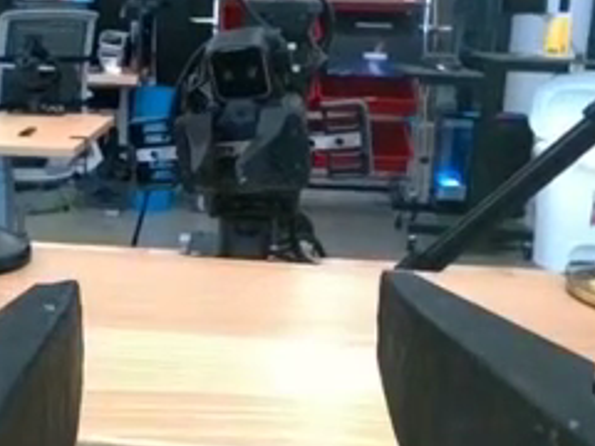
**Compare pixel (23, 132) with pixel (333, 330): which one is closer to the camera?**
pixel (333, 330)

**Guess how far pixel (583, 3) is from the lens. Measure in cm.**
approx. 477 centimeters

**Given 60 centimeters, is pixel (172, 340) nearer the camera than that? True or false?**
true

**Compute the depth of pixel (338, 395) in camera coordinates. Measure in cm.**
approx. 28 centimeters

**how far apart pixel (1, 137) and pixel (378, 16)
Measure in cm.**
approx. 293 centimeters

**Is pixel (1, 137) farther from the camera than pixel (378, 16), or is it the other way around?**
pixel (378, 16)

**Calculate the distance from pixel (23, 132) to pixel (583, 3). Measure in cm.**
approx. 358 centimeters

